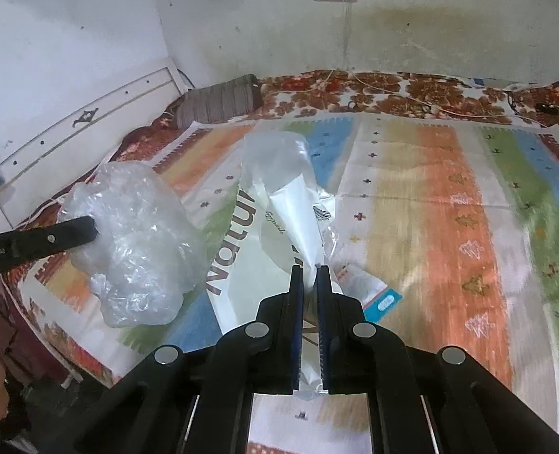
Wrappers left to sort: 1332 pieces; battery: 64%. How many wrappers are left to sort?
There are 1332 pieces left to sort.

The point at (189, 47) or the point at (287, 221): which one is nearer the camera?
the point at (287, 221)

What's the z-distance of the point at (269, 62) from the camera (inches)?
46.8 inches

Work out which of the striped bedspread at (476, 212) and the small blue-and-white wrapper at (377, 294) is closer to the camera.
the small blue-and-white wrapper

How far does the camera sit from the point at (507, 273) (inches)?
12.9 inches

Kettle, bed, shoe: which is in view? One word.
Bed

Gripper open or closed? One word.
Closed

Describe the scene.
A black gripper is over a surface covered with a colourful striped, patterned cloth. A white wrapper with dark lettering is at the gripper's fingers, with a blue-and-white packet behind it. A crumpled clear plastic bag is on the left, and pale walls are in the background.

